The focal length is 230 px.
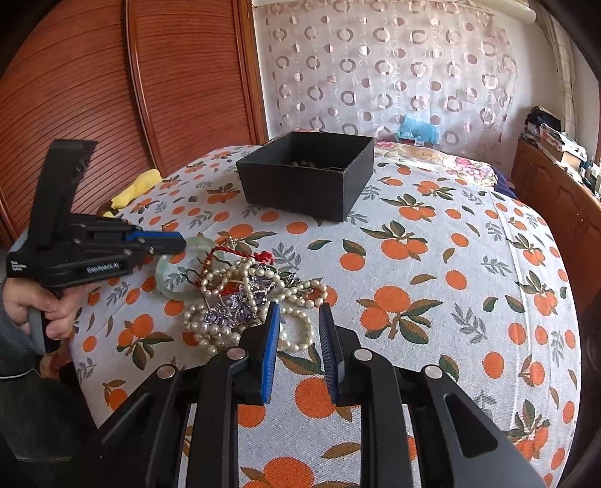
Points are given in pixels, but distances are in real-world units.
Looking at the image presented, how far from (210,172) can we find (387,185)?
30.3cm

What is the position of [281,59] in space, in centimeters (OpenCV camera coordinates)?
(-17.6, -186.1, 164.4)

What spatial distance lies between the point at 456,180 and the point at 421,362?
0.28 meters

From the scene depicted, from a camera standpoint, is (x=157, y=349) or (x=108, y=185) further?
(x=108, y=185)

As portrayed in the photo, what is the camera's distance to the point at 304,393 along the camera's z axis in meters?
0.12

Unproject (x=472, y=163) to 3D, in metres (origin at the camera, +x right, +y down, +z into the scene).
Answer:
(1.032, -0.538, 1.017)

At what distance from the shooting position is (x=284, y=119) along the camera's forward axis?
2.09m

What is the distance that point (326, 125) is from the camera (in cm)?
197.0

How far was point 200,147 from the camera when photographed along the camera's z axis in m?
1.00

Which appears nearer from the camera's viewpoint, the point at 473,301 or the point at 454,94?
the point at 473,301

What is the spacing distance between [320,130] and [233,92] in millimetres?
1178

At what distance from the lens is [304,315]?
6.23 inches

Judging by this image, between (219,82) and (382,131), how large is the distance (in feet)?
4.83

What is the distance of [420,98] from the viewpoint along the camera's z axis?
4.709ft

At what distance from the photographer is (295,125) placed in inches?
82.60

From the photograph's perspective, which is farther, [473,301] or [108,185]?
[108,185]

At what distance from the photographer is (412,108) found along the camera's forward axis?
60.29 inches
